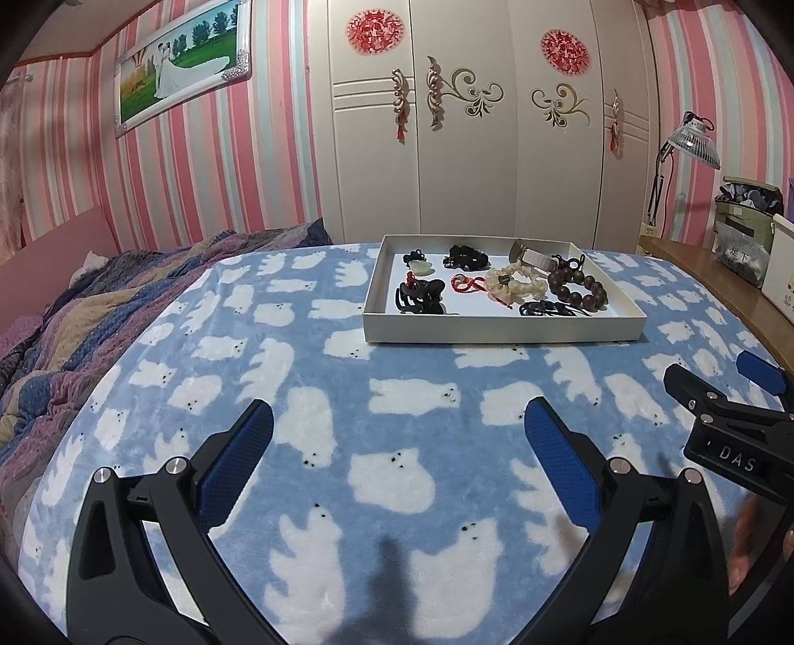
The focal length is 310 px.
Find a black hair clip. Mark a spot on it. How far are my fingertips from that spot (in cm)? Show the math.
Where the fingertips would meet: pixel (395, 396), depth ~ 13.1 cm
Black hair clip: pixel (467, 258), depth ~ 43.5 cm
Forward = object depth - fingertip depth = 43.5 - 13.1 = 30.4 cm
Right of the fingertips ~ 10.3 cm
Down from the fingertips ~ -11.9 cm
Distance = sqrt(forward**2 + right**2 + down**2) = sqrt(30.4**2 + 10.3**2 + (-11.9)**2) = 34.2 cm
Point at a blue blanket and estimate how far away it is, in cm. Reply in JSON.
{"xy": [398, 511], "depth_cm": 16.3}
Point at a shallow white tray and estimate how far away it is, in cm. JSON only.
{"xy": [475, 319], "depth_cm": 28.2}
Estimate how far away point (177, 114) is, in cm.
131.8
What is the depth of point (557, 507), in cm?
15.1
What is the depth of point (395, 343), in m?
0.31
